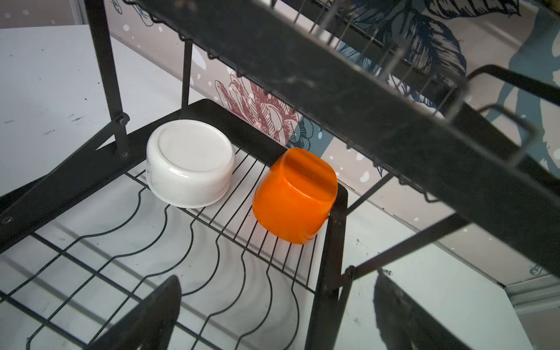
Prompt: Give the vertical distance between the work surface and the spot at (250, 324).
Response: 0.017 metres

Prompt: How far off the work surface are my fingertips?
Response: 0.161 metres

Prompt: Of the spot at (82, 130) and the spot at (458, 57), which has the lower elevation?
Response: the spot at (82, 130)

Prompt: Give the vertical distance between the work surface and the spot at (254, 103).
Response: 0.027 metres

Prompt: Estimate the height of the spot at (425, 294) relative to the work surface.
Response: 0.000 metres

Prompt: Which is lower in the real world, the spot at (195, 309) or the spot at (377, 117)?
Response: the spot at (195, 309)

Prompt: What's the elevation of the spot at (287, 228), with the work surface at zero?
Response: 0.048 metres

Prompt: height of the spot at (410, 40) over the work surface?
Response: 0.263 metres

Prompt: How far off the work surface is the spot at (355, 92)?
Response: 0.242 metres

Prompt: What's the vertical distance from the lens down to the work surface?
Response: 0.256 metres

